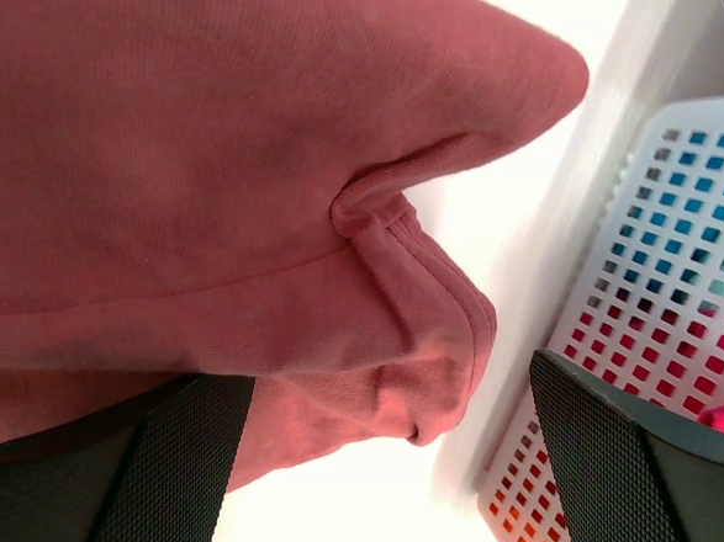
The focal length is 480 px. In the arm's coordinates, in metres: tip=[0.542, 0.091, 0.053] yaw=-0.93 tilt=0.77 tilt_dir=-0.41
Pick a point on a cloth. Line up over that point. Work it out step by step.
Cloth: at (210, 157)
Going straight down, the gripper lands at: (387, 353)
Offset right in the image ≈ -0.041 m
Offset up in the image ≈ 0.064 m
Image right, in the arm's axes = (cos(yaw), sin(yaw)) = (cos(-0.93), sin(-0.93)) = (0.598, -0.802)
Image up, in the arm's axes = (-sin(yaw), cos(yaw)) = (0.802, 0.598)
Move = offset right · image right + offset up · image up = -0.041 · (0.598, -0.802) + 0.064 · (0.802, 0.598) = (0.027, 0.071) m
New position = tip + move = (0.542, 0.091) + (0.027, 0.071) = (0.569, 0.162) m
Distance to move = √(0.027² + 0.071²) = 0.076 m
Lined up already (within 0.02 m)? 0.076 ≥ 0.02, so no
